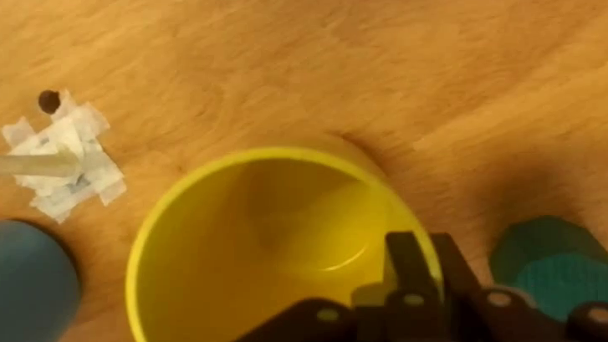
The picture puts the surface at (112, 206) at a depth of 246 millimeters.
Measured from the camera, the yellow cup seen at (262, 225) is 223 millimeters away.
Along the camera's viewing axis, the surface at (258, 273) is 215 millimeters out.
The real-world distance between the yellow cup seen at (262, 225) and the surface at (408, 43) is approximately 82 millimeters.
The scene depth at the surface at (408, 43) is 215 millimeters.
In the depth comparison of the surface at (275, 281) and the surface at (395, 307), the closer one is the surface at (395, 307).
